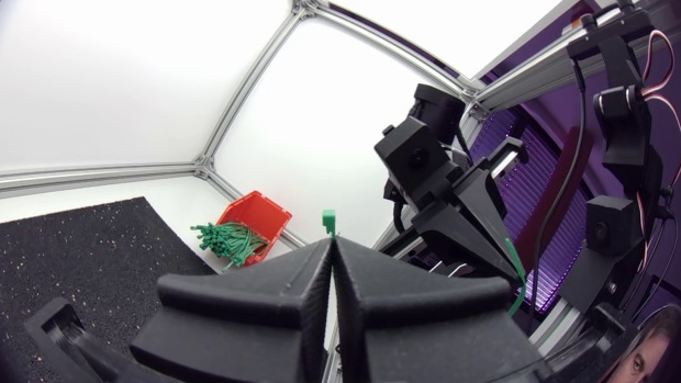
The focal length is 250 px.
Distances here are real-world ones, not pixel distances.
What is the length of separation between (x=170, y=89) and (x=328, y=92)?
0.509 metres

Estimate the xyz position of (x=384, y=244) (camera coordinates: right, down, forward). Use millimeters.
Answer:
(146, 174, 798)

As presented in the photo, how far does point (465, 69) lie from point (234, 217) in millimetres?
804

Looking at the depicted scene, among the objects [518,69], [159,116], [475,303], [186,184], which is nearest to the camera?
[475,303]

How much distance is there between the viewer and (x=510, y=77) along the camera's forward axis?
44.7 cm

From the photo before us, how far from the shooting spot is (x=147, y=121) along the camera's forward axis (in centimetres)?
51.4

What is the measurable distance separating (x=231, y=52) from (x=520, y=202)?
9.902 feet

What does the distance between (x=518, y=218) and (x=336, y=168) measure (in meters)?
2.633

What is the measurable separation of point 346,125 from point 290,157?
0.220 metres

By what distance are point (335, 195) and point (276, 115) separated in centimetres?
34.9

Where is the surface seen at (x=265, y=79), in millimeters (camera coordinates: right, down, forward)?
(-273, -406, 813)

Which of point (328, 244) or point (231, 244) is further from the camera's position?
point (231, 244)

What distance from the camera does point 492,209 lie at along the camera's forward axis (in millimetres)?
139

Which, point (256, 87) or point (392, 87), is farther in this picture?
point (256, 87)

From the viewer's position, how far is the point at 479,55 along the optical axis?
51.4 centimetres

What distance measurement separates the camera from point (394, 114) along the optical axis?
0.780m

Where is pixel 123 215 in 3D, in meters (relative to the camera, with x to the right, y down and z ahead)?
(-0.478, 0.064, 0.396)

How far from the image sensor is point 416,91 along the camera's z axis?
9.31 inches

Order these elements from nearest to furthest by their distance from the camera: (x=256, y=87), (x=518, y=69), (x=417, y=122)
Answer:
(x=417, y=122), (x=518, y=69), (x=256, y=87)

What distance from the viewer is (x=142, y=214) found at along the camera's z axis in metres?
0.448

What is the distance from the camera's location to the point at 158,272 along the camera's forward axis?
1.196 ft

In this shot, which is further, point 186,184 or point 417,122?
point 186,184

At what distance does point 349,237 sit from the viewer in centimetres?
85.2
